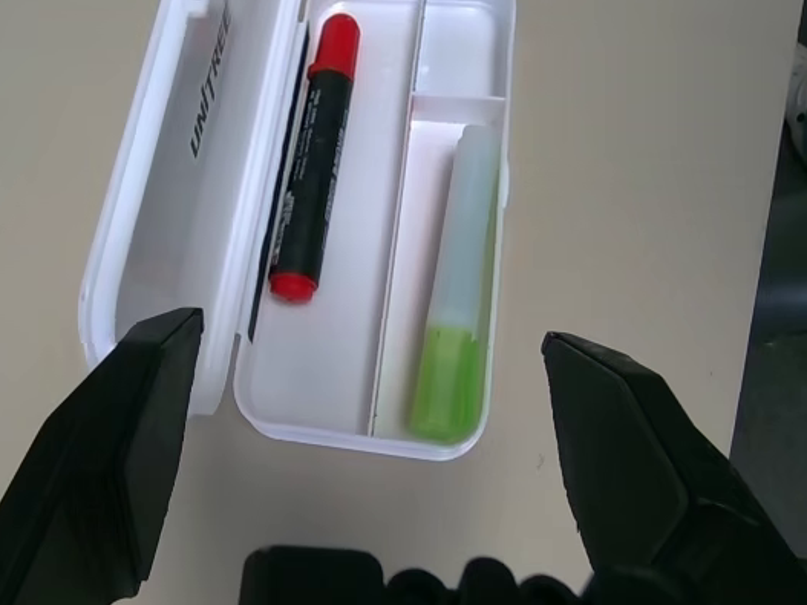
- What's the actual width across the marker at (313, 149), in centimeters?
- 1.8 centimeters.
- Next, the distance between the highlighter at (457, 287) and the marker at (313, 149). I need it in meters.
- 0.079 meters.
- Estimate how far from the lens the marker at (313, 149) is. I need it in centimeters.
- 23.2 centimeters.
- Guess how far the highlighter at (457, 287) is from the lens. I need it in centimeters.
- 20.3 centimeters.
